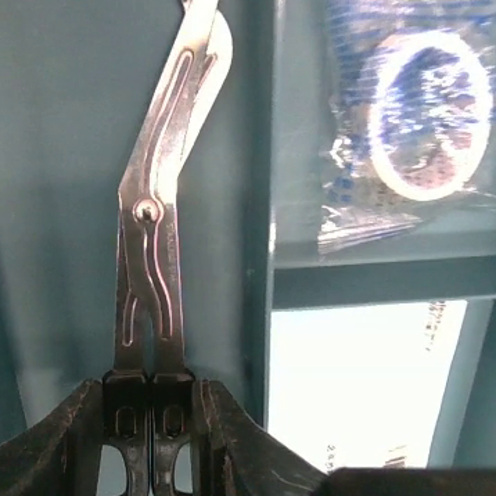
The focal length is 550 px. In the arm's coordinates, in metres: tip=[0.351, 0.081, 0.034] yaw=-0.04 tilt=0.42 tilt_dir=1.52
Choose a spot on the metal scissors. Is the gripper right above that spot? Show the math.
Metal scissors: at (147, 395)
Where the gripper would land: (148, 389)
Error right in the image ≈ 0.000 m
Error up in the image ≈ 0.000 m
Image right, in the arm's axes = (cos(yaw), sin(yaw)) = (cos(-0.04), sin(-0.04)) = (0.999, -0.040)
Image up, in the arm's axes = (-sin(yaw), cos(yaw)) = (0.040, 0.999)
Move = error right * image right + error up * image up = 0.000 * (0.999, -0.040) + 0.000 * (0.040, 0.999) = (0.000, 0.000) m
Goal = tip + move = (0.351, 0.081) + (0.000, 0.000) = (0.351, 0.081) m
Distance to move = sqrt(0.000^2 + 0.000^2) = 0.000 m
Lined up (within 0.02 m)? 0.000 < 0.02, so yes
